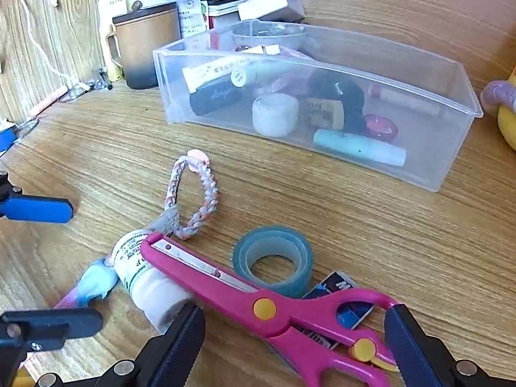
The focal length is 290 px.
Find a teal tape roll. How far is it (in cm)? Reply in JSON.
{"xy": [276, 240], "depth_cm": 14.4}
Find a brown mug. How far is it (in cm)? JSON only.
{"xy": [143, 30], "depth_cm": 25.3}
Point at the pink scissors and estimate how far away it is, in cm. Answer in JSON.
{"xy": [265, 312], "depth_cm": 10.9}
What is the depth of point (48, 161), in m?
0.218
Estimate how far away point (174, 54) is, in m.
0.188
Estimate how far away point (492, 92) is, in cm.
22.4
